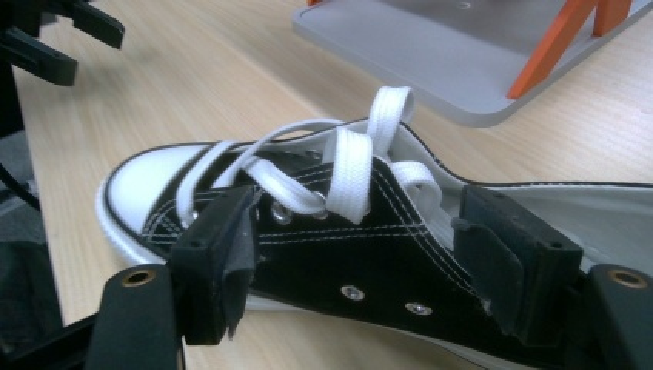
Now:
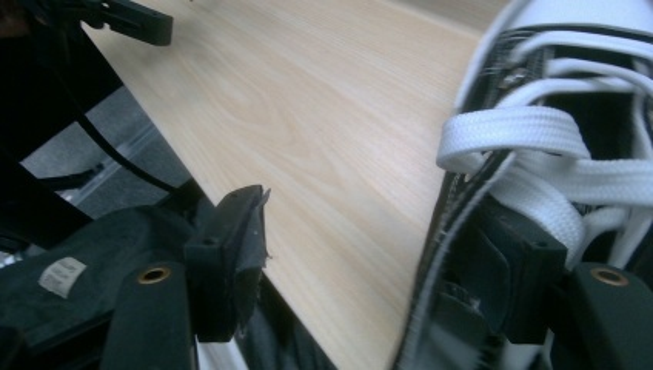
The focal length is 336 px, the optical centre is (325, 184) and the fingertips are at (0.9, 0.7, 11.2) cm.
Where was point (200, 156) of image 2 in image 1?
[62, 206]
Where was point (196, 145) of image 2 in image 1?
[63, 195]
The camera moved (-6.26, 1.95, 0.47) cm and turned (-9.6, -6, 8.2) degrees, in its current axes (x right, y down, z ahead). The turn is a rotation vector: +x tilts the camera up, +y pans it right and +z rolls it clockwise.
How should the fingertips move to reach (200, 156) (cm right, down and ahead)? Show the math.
In image 1: (62, 206)
Lens distortion: small
Without the rotation = (62, 206) rotated by (9.6, 6, -8.2) degrees = (117, 182)
Shift in x = 117 − 200 = -83 px
Pixels from centre = 117 − 325 = -208 px
Depth = (focal length × move right − pixels from centre × move ahead) ÷ shift = (336 × (-6.26) − (-208) × 0.47) ÷ (-83) = (-2103.36 − (-97.76)) ÷ (-83) = -2005.6 ÷ (-83) = 24.2 cm
Right of the camera = (x − centre x) × depth ÷ focal length = (200 − 325) × 24.2 ÷ 336 = -9.0 cm
Down from the camera = (y − centre y) × depth ÷ focal length = (156 − 184) × 24.2 ÷ 336 = -2.0 cm
From the fingertips = (right, down, depth) − fingertips = (-9.0, -2.0, 24.2) − (0.9, 0.7, 11.2) = (-9.9, -2.7, 13.0) cm
Would closing now pinch that exact spot? no
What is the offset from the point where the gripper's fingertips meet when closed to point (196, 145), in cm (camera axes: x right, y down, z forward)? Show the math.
In image 1: (63, 195)
Lens distortion: small
Without the rotation = (63, 195) rotated by (9.6, 6, -8.2) degrees = (115, 172)
Shift in x = 115 − 196 = -81 px
Pixels from centre = 115 − 325 = -210 px
Depth = (focal length × move right − pixels from centre × move ahead) ÷ shift = (336 × (-6.26) − (-210) × 0.47) ÷ (-81) = (-2103.36 − (-98.7)) ÷ (-81) = -2004.66 ÷ (-81) = 24.7 cm
Right of the camera = (x − centre x) × depth ÷ focal length = (196 − 325) × 24.7 ÷ 336 = -9.5 cm
Down from the camera = (y − centre y) × depth ÷ focal length = (145 − 184) × 24.7 ÷ 336 = -2.9 cm
From the fingertips = (right, down, depth) − fingertips = (-9.5, -2.9, 24.7) − (0.9, 0.7, 11.2) = (-10.4, -3.6, 13.5) cm
Would closing now pinch that exact spot? no
